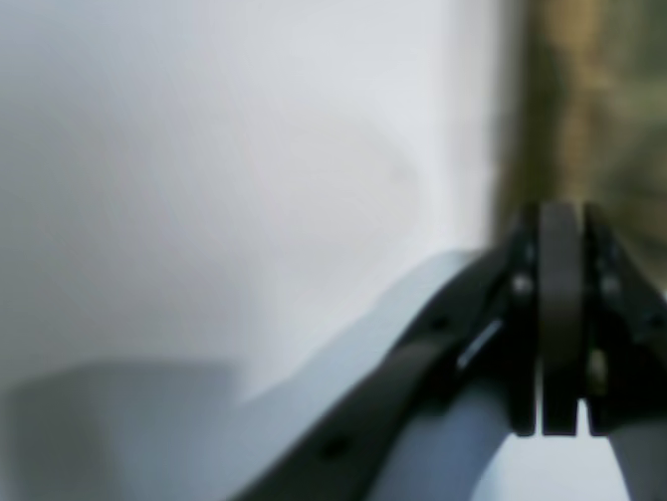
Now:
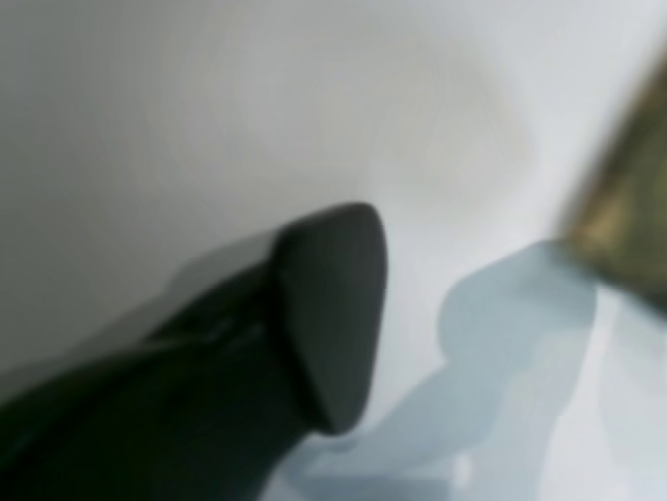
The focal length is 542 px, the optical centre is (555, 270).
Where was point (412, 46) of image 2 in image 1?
[148, 214]
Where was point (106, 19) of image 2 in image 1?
out of view
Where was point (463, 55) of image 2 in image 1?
[204, 202]
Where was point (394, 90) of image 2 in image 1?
[144, 264]
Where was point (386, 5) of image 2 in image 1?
[111, 184]
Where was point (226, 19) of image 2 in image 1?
out of view
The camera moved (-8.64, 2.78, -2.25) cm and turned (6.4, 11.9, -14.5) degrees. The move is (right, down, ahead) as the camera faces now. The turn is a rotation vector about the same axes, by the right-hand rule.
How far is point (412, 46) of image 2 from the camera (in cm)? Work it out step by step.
Match in image 1: (148, 214)
Lens distortion: small
With the camera's turn undone = (148, 214) rotated by (-6.4, -11.9, 14.5) degrees = (-26, 135)
Shift in x = -26 - 412 = -438 px
Pixels from centre = -26 - 555 = -581 px
Depth = (focal length × move right - pixels from centre × move ahead) / shift = (542 × (-8.64) - (-581) × (-2.25)) / (-438) = (-4682.88 - 1307.25) / (-438) = -5990.13 / (-438) = 13.7 cm
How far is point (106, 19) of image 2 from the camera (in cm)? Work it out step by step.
Match in image 1: out of view, so can't triangulate
Estimated depth ≈ 11.1 cm
